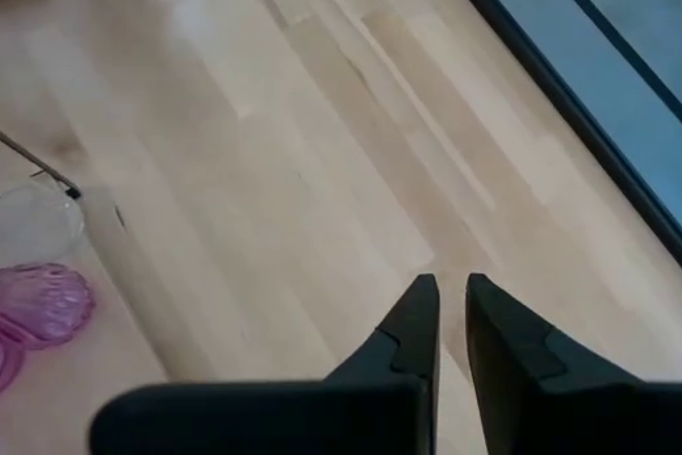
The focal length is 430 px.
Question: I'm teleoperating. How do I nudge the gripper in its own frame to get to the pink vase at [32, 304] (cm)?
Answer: left: 24.2 centimeters, down: 8.0 centimeters and forward: 13.3 centimeters

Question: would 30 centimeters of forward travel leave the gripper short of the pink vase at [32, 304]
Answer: nope

